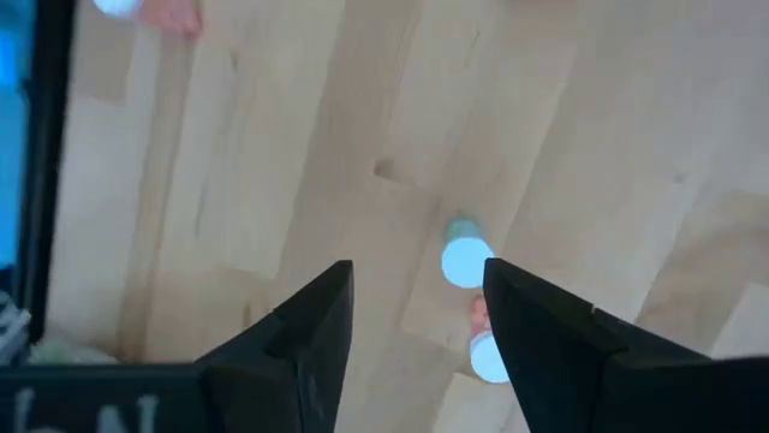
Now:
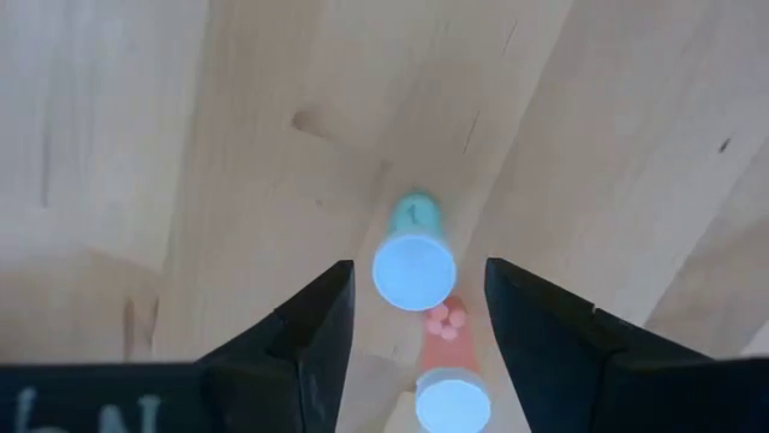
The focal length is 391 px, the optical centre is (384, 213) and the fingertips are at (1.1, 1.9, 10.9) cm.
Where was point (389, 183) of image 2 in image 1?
[442, 211]
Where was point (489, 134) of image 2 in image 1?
[512, 174]
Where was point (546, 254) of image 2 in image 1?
[558, 261]
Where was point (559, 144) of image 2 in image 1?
[562, 180]
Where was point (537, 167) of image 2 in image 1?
[548, 197]
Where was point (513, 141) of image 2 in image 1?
[530, 179]
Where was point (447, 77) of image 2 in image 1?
[482, 136]
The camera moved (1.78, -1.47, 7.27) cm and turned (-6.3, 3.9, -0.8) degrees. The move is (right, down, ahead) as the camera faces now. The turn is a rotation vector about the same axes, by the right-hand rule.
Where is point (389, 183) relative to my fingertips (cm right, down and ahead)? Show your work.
In image 1: (442, 211)
Lens distortion: small
With the camera's turn undone = (442, 211) rotated by (6.3, -3.9, 0.8) degrees = (416, 169)
Parallax in x = 416 - 389 = 27 px
Pixels from centre = 416 - 384 = 32 px
Depth = (focal length * move right - pixels from centre * move ahead) / parallax = (391 * 1.78 - 32 * 7.27) / 27 = (695.98 - 232.64) / 27 = 463.34 / 27 = 17.2 cm
Right of the camera = (x - centre x) * depth / focal length = (389 - 384) * 17.2 / 391 = 0.2 cm
Down from the camera = (y - centre y) * depth / focal length = (183 - 213) * 17.2 / 391 = -1.3 cm
Offset = (right, down, depth) - fingertips = (0.2, -1.3, 17.2) - (1.1, 1.9, 10.9) = (-0.9, -3.2, 6.3) cm
Between the fingers? no
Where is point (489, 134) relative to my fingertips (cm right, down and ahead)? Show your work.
In image 1: (512, 174)
Lens distortion: small
With the camera's turn undone = (512, 174) rotated by (6.3, -3.9, 0.8) degrees = (486, 133)
Parallax in x = 486 - 489 = -3 px, too small to triangulate
Depth ≈ 16.4 cm
Right of the camera = (x - centre x) * depth / focal length = (489 - 384) * 16.4 / 391 = 4.4 cm
Down from the camera = (y - centre y) * depth / focal length = (134 - 213) * 16.4 / 391 = -3.3 cm
Offset = (right, down, depth) - fingertips = (4.4, -3.3, 16.4) - (1.1, 1.9, 10.9) = (3.3, -5.2, 5.5) cm
Between the fingers? no
